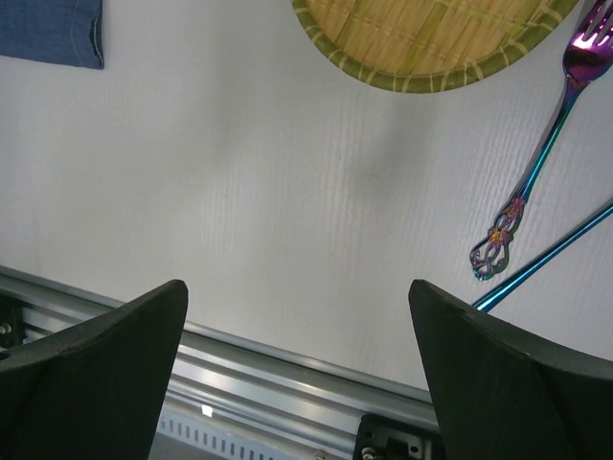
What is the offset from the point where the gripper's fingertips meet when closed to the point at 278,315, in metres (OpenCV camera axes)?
(-0.022, 0.054, 0.189)

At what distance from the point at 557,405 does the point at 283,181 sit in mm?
251

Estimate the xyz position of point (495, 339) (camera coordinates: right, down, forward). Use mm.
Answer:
(44, 25, 87)

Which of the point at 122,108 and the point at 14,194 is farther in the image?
the point at 14,194

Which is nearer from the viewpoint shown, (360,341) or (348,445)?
(360,341)

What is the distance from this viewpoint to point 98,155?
1.127 feet

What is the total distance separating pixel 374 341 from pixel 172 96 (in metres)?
0.263

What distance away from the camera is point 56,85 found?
33.5 centimetres

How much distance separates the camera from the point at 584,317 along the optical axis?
0.858ft

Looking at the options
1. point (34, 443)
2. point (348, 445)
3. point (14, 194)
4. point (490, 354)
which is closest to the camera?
point (34, 443)

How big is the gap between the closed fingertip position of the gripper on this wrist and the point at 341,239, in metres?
0.153

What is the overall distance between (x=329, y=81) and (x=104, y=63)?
0.196 m

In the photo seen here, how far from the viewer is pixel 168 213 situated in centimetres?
34.0

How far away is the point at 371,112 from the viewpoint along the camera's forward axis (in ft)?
0.860

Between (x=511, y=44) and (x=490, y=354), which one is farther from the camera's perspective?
(x=511, y=44)

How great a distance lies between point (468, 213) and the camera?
264mm

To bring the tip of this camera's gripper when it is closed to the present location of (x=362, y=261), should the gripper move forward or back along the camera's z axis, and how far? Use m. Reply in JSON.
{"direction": "forward", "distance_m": 0.150}

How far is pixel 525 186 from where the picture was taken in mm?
247

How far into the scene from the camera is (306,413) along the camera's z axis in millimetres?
358

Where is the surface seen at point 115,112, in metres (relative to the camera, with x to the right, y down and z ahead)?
(-0.167, -0.105, 0.325)

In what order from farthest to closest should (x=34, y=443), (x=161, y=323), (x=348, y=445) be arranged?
(x=348, y=445), (x=161, y=323), (x=34, y=443)

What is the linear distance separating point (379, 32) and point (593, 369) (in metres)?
0.229

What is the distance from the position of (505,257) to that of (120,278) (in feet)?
1.161

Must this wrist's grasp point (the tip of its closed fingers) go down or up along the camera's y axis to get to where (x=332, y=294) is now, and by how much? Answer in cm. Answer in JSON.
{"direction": "down", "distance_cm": 3.1}

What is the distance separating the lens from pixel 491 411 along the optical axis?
0.085 metres

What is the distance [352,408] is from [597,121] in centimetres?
28.9

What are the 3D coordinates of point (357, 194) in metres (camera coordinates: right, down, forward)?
(0.039, -0.029, 0.283)
